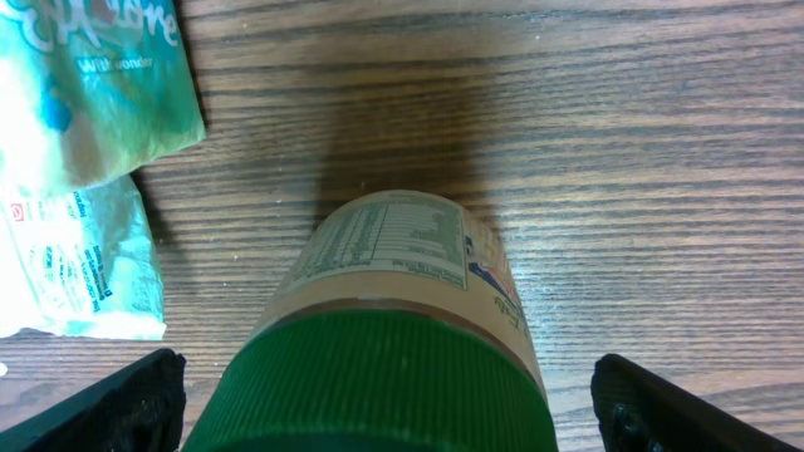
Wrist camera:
Q1. How much approach distance remains between the fingertips and the teal packet at (98, 106), in cm?
A1. Around 1.5 centimetres to go.

Q2. The teal packet at (98, 106) is the target. How far do I shift sideways and vertically to align, in cm?
A2. Just 6.3 centimetres left and 5.8 centimetres up.

Q3. What's the left-right separation from the fingertips to the lid at (356, 378), in cm?
A3. Approximately 0.6 centimetres left.

